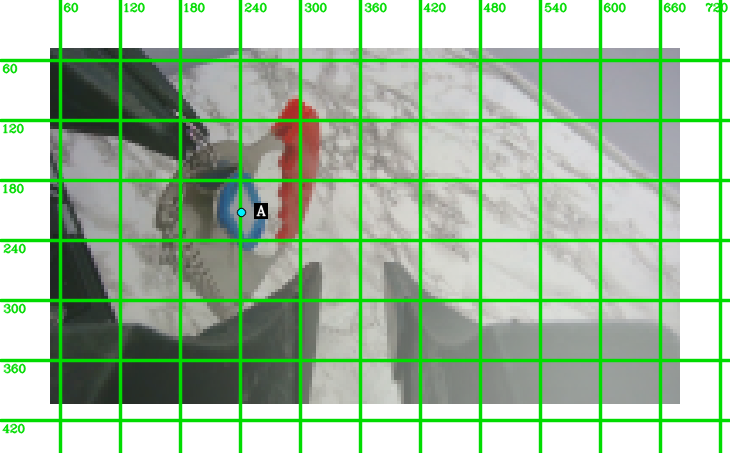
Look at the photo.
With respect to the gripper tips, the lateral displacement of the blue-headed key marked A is 42 millimetres left.
